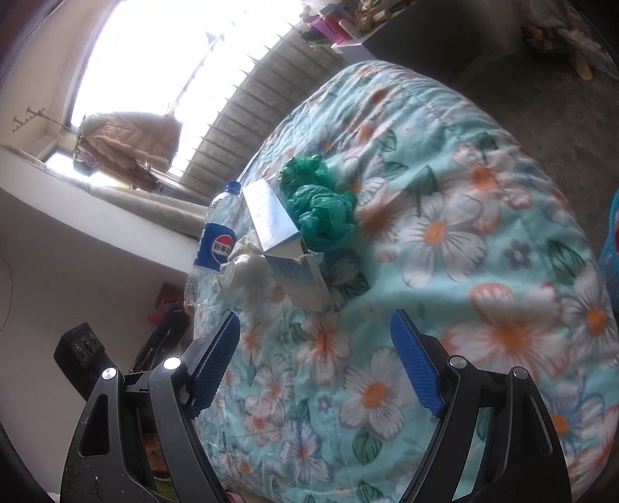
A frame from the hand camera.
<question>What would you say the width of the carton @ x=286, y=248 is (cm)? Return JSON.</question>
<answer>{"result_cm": 3.0}</answer>
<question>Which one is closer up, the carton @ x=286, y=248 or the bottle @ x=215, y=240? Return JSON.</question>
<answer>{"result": "carton"}</answer>
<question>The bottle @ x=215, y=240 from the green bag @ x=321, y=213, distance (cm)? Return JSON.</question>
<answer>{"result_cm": 26.1}</answer>
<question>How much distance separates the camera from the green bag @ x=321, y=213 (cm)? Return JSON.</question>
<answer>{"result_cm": 18.5}</answer>
